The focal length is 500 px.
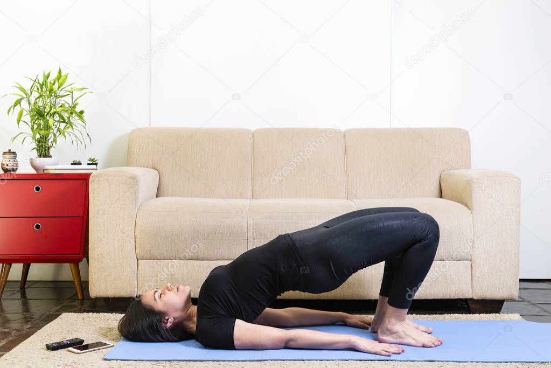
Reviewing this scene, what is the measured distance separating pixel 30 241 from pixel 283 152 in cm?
152

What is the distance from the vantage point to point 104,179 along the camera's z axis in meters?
2.46

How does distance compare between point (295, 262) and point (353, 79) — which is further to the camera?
point (353, 79)

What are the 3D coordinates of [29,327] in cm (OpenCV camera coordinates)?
(-111, 65, 227)

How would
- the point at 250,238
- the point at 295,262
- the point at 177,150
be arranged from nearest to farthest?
the point at 295,262 → the point at 250,238 → the point at 177,150

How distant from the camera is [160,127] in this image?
317 centimetres

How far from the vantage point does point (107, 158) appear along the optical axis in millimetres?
3426

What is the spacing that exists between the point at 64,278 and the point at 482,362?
2.67m

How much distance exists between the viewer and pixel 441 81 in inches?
136

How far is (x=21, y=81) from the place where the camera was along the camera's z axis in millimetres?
3371

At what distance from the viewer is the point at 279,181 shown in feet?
9.98

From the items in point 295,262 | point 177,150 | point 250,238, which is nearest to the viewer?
point 295,262

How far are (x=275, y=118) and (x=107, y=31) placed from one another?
1.27 m

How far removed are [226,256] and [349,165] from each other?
1067mm

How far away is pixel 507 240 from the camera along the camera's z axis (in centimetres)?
244

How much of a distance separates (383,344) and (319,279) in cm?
33

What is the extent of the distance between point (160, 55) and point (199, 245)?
5.24ft

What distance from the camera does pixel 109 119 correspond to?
3412 millimetres

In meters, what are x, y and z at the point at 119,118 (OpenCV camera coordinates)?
(-1.06, -0.44, 3.42)

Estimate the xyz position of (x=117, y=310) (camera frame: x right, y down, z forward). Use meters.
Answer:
(-0.80, 0.64, 2.55)

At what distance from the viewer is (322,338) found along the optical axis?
1804 millimetres

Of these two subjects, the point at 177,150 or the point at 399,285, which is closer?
the point at 399,285

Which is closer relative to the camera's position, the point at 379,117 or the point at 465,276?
the point at 465,276
